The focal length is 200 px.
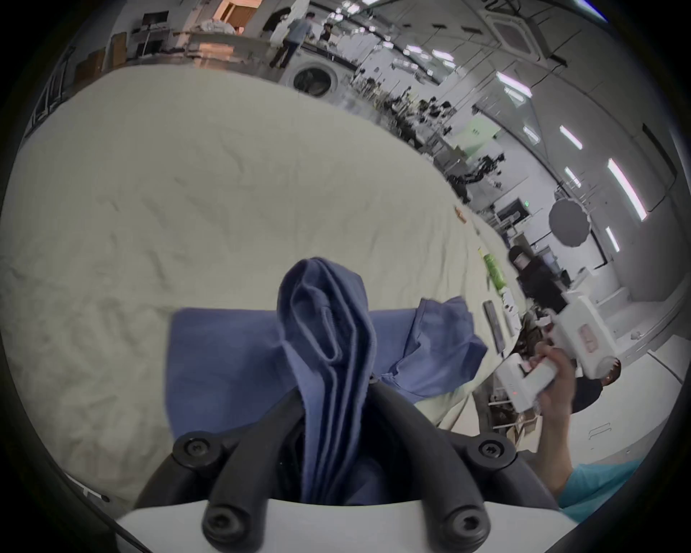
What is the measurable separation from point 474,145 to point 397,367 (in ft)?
19.48

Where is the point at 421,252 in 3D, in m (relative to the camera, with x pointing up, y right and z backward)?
(0.055, 0.168, -0.431)

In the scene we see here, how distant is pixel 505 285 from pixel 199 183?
97.3 cm

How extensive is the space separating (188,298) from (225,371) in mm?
75

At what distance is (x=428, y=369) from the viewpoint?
231 millimetres

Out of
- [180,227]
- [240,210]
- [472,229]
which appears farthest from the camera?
[472,229]

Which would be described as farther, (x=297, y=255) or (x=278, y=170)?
(x=278, y=170)

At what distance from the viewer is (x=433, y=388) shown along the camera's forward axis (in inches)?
9.71

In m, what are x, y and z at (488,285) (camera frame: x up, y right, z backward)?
(-0.032, 0.523, -0.630)

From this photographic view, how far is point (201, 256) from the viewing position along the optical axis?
175mm

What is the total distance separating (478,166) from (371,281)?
4.84 m

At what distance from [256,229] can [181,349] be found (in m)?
0.16

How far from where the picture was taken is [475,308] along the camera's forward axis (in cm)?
48.1

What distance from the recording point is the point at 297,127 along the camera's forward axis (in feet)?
1.37

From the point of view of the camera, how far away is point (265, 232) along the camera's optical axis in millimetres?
235

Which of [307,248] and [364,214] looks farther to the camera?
[364,214]

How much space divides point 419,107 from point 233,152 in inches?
257.03

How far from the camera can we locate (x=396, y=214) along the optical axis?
450 mm

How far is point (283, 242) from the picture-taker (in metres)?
0.24

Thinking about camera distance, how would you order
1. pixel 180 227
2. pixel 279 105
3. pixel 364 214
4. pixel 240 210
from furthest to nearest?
pixel 279 105 > pixel 364 214 > pixel 240 210 > pixel 180 227

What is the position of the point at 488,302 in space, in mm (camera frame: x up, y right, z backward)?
(-78, 438, -528)

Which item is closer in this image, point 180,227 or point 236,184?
point 180,227

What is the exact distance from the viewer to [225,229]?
0.672 feet
